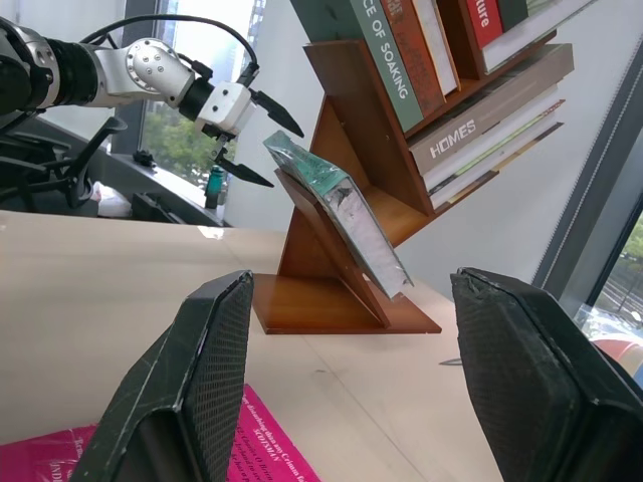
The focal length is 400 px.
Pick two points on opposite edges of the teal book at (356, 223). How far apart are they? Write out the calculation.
True size ≈ 23.2 cm
Edges: (283, 132), (405, 284)
Apparent size = √((405 - 283)² + (284 - 132)²) = 195 px
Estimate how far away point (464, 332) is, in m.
0.10
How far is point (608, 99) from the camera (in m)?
0.72
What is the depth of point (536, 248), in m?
0.74
